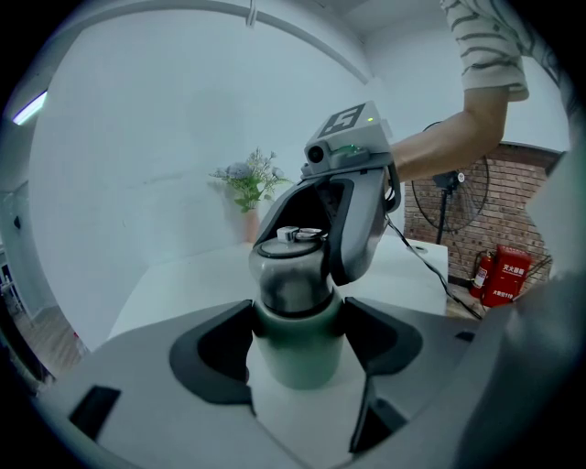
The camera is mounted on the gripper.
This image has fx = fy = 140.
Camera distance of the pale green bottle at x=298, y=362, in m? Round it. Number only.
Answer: 0.09
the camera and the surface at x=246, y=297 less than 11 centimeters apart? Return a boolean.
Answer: false
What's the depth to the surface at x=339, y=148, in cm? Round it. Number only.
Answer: 12
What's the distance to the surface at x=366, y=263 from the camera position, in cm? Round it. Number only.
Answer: 7
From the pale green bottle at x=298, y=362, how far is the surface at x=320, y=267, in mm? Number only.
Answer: 81
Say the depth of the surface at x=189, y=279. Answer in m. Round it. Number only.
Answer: 0.29
